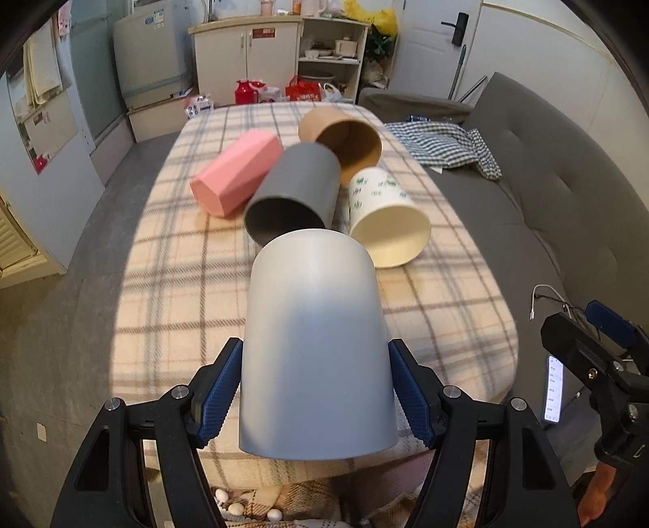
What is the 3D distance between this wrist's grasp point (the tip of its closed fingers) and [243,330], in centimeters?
7.7

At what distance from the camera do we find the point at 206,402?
0.07 meters

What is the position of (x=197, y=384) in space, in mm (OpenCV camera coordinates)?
(-42, 38, 76)

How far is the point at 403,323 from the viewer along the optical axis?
7.80 inches

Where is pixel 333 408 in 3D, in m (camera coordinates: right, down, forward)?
(0.006, 0.043, 0.075)

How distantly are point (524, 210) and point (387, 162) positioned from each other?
0.74 m

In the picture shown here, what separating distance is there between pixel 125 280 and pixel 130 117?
1884 mm

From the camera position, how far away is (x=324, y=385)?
7.8cm

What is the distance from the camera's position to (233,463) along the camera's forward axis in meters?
0.13

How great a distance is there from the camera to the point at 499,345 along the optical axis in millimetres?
190

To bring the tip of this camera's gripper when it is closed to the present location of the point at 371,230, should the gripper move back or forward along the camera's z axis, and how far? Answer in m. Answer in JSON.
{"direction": "forward", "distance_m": 0.067}

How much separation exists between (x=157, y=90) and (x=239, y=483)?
6.484 ft

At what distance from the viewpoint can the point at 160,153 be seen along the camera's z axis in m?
1.21

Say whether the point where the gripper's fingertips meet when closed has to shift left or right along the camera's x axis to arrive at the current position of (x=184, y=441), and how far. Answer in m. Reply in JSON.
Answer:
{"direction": "left", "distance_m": 0.036}

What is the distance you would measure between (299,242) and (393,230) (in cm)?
12.3

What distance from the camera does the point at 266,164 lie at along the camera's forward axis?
23.4 centimetres

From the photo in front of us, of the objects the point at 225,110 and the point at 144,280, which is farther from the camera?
the point at 225,110

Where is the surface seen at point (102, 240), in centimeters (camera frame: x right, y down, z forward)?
(-98.4, -17.6, 83.1)

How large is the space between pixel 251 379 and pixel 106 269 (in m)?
1.07

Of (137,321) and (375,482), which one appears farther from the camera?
(137,321)

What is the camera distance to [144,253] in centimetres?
21.1

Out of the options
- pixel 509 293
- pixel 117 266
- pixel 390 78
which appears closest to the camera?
pixel 509 293

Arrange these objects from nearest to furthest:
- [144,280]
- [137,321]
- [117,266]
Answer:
[137,321], [144,280], [117,266]

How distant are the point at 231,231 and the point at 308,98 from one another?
1.65m

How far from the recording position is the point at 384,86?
1.62 meters

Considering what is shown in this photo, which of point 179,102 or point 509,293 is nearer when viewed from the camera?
point 509,293

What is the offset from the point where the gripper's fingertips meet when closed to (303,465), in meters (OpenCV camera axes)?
(-0.008, 0.090, 0.001)
